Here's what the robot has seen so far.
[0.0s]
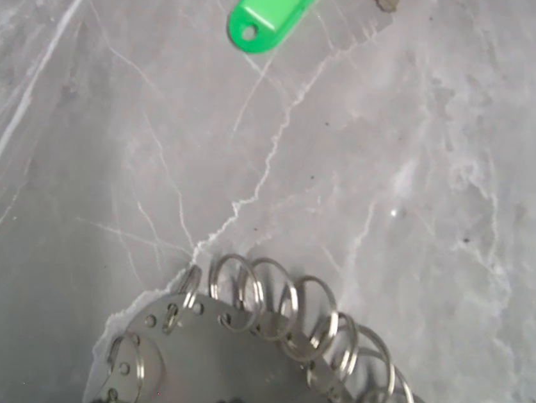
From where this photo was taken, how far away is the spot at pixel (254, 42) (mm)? 155 millimeters.
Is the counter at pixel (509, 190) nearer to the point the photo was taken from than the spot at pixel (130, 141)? Yep.
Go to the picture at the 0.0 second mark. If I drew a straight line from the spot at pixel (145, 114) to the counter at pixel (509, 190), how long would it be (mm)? 119 millimeters.
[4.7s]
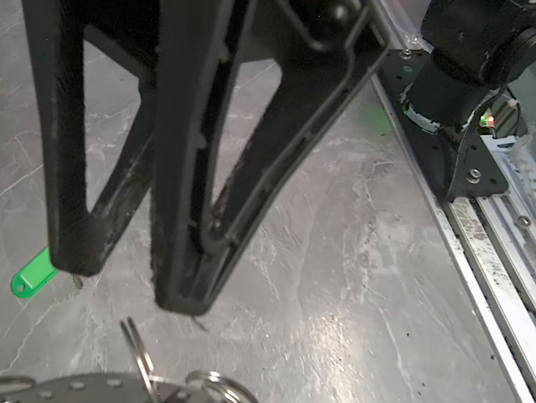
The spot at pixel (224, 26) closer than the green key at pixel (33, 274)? Yep.
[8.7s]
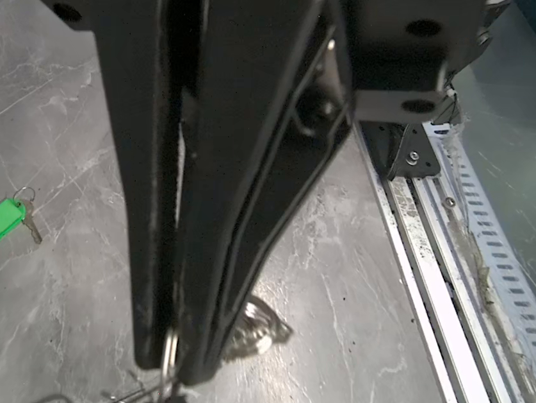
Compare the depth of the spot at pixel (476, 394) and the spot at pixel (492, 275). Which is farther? The spot at pixel (492, 275).
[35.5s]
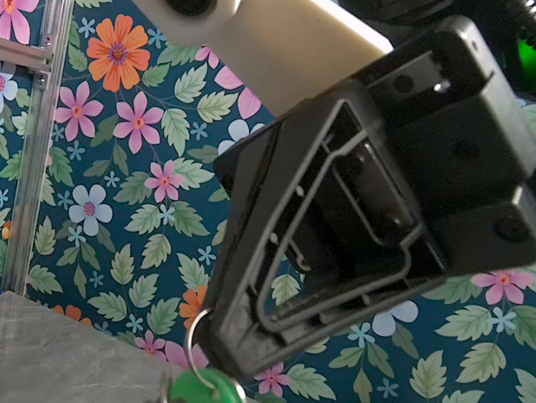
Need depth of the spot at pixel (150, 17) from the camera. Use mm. 142 millimeters.
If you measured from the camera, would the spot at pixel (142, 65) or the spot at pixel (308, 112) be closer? The spot at pixel (308, 112).
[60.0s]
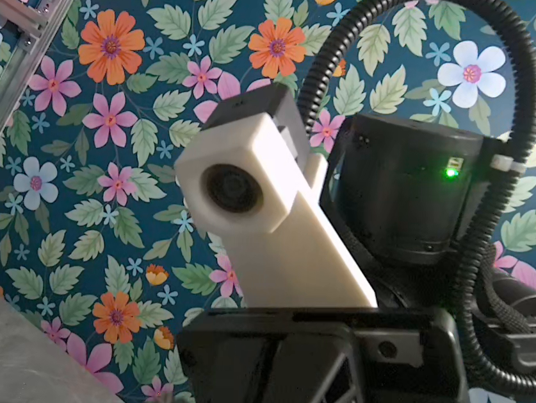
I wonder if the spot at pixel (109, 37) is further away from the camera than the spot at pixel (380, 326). Yep.
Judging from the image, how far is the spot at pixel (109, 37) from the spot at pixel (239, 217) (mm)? 653 millimeters.
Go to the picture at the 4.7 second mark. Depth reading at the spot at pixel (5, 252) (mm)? 315 millimeters.
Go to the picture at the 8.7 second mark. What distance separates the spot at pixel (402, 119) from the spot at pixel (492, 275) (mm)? 392 millimeters.
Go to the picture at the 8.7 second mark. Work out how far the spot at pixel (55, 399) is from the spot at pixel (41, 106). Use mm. 234 millimeters.
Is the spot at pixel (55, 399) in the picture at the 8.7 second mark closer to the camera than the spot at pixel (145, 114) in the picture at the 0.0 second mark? Nope.
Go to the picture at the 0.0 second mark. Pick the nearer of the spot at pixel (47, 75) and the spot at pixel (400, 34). The spot at pixel (400, 34).
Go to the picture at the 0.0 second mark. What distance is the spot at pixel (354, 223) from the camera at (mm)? 143 millimeters.
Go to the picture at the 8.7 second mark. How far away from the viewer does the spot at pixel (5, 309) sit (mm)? 275 millimeters.
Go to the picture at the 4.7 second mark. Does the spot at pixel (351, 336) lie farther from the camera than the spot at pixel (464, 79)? Nope.
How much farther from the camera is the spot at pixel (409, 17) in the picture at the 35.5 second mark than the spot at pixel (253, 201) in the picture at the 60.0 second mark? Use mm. 56 millimeters.
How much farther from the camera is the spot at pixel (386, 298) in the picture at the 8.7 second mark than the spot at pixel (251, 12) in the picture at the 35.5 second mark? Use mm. 264 millimeters.
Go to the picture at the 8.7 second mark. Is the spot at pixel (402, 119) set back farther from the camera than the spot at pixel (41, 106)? Nope.
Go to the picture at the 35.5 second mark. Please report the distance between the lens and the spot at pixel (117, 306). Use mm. 747 millimeters.
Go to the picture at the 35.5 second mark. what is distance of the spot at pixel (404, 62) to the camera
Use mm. 149 millimeters.
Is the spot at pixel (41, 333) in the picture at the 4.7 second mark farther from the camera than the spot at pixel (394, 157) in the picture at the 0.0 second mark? Yep.
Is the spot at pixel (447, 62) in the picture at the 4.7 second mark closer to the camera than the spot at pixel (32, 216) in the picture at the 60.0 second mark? Yep.
